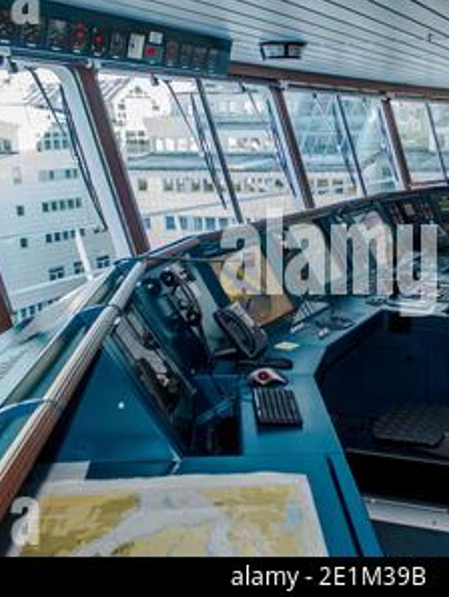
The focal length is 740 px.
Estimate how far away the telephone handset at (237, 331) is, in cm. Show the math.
Opposite edges: (222, 307), (260, 355)
Actual size ≈ 20.8 cm
Apparent size = √((260 − 222)² + (355 − 307)²) = 61 px
Distance from the camera = focal length × actual size / apparent size = 740 × 20.8 / 61 = 252.3 cm
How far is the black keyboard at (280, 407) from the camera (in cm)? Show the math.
Opposite edges: (253, 406), (299, 406)
Actual size ≈ 11.3 cm
Apparent size = 299 − 253 = 46 px
Distance from the camera = focal length × actual size / apparent size = 740 × 11.3 / 46 = 181.8 cm
